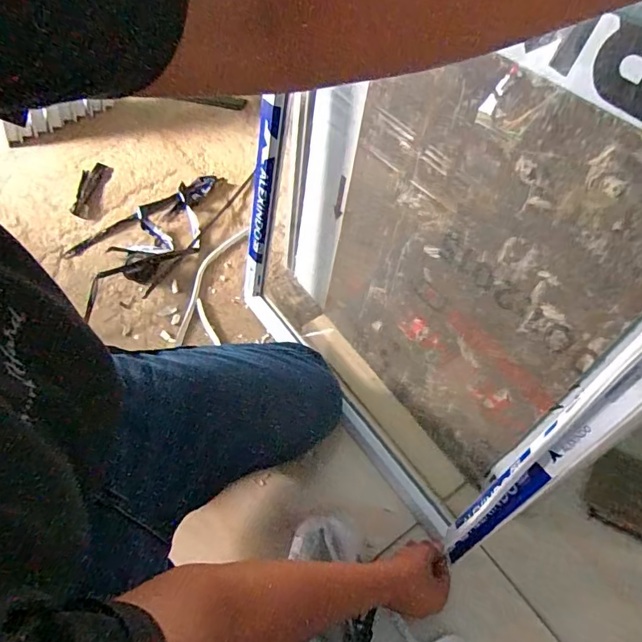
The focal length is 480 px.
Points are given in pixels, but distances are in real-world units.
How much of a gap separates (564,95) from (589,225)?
0.118 meters

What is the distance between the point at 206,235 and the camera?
1.083m

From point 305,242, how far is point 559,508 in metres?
0.624

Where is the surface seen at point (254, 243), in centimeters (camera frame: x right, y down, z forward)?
(-11.5, -13.4, 83.0)

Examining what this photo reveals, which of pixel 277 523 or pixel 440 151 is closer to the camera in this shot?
pixel 440 151

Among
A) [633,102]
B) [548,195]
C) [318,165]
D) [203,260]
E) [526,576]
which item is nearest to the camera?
[633,102]

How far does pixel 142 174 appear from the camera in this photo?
120.2 centimetres

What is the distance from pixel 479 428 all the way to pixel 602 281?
299mm

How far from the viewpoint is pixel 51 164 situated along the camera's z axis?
3.970ft

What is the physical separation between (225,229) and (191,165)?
0.263 m

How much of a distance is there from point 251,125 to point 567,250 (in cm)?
100.8

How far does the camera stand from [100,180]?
1193 millimetres

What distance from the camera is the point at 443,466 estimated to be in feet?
2.476

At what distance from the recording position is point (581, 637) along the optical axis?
2.077 ft

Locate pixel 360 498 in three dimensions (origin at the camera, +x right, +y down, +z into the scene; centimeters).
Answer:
(6.1, 27.2, 73.1)

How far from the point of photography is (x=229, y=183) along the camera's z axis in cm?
118.6

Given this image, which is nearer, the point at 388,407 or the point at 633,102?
the point at 633,102

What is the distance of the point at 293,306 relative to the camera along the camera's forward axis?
3.265 feet

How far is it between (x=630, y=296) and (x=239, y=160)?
0.997 metres

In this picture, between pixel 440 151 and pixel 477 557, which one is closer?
pixel 440 151

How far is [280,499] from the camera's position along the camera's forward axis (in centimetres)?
74.0

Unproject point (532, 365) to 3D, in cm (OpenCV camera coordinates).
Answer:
(24.9, 5.2, 56.3)

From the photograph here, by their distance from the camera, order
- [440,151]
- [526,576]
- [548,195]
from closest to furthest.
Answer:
[548,195], [440,151], [526,576]
